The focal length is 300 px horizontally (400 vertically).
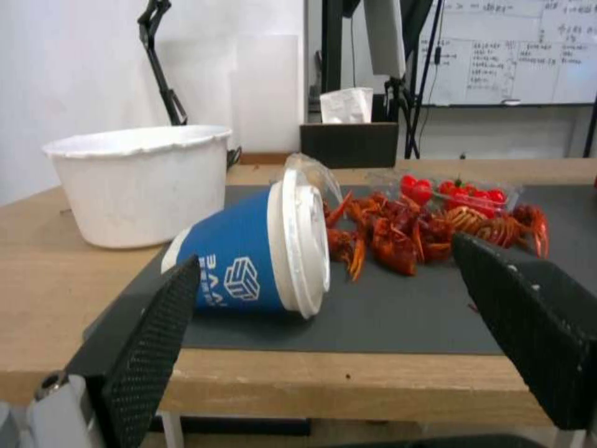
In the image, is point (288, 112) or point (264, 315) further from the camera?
point (288, 112)

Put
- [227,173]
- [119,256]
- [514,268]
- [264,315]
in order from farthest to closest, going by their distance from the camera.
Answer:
[227,173]
[119,256]
[264,315]
[514,268]

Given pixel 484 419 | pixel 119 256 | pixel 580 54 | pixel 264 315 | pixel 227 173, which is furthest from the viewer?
pixel 580 54

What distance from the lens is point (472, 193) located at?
419 millimetres

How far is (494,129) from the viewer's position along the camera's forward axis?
262.6cm

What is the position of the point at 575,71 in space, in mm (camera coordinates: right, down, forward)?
(2143, -900, 2313)

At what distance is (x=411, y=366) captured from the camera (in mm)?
198

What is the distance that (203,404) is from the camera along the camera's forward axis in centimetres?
19.5

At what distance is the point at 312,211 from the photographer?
0.722 ft

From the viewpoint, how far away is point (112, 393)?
0.216 feet

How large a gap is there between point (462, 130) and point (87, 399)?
3043 millimetres

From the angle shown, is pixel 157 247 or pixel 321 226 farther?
pixel 157 247

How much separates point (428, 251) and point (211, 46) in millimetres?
670

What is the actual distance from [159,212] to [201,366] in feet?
0.635

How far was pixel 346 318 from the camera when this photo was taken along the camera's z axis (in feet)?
0.787

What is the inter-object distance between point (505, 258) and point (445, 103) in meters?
2.649

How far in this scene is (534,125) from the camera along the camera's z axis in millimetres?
2617

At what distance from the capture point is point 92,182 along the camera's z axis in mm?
320

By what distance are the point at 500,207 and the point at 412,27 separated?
41.06 inches

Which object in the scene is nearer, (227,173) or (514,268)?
(514,268)

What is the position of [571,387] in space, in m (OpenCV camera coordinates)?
(0.063, 0.028, 0.069)

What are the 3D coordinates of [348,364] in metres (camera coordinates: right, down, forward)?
(0.034, 0.069, 0.201)

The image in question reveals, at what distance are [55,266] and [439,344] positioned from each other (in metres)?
0.389
